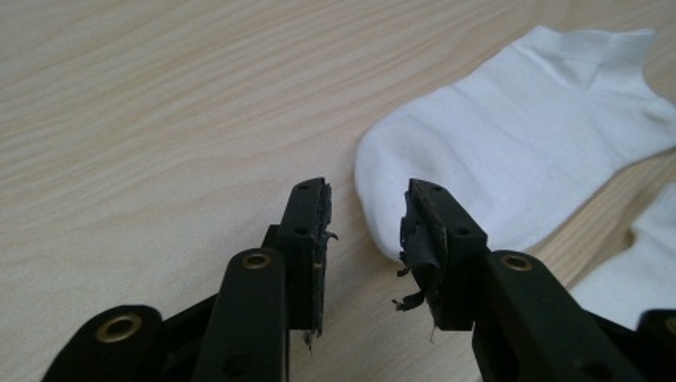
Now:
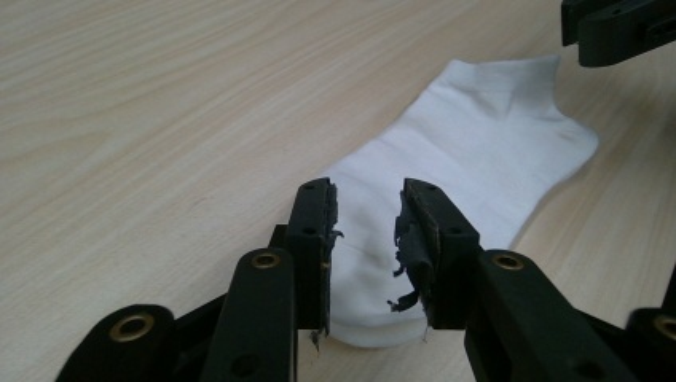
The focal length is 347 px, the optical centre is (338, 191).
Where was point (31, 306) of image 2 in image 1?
out of view
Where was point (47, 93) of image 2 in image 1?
[214, 120]
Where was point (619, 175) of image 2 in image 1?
out of view
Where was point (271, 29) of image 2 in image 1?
[453, 60]
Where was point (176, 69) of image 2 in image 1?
[349, 103]
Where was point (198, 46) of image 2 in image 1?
[372, 75]
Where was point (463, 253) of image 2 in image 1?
on the gripper
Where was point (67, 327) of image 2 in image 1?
out of view
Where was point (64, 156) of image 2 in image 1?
[234, 208]
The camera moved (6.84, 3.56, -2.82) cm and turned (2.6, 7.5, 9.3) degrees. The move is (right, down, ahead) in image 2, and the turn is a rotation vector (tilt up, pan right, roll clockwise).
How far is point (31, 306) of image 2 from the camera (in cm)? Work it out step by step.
Match in image 1: out of view, so can't triangulate
Depth ~ 12.2 cm
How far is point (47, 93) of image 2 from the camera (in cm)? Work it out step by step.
Match in image 1: (214, 120)
Lens distortion: small
Without the rotation = (214, 120) rotated by (-2.6, -7.5, -9.3) degrees = (152, 158)
Shift in x = 152 - 47 = 105 px
Pixels from centre = 152 - 338 = -186 px
Depth = (focal length * move right - pixels from centre * move ahead) / shift = (347 * 6.84 - (-186) * (-2.82)) / 105 = (2373.48 - 524.52) / 105 = 1848.96 / 105 = 17.6 cm
